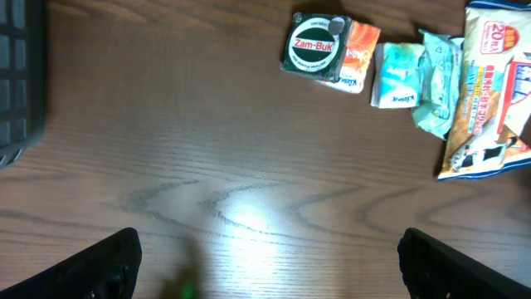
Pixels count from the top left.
Fingers closer to the green packet at pixel (x=318, y=40) or the teal pouch at pixel (x=434, y=113)?
The green packet
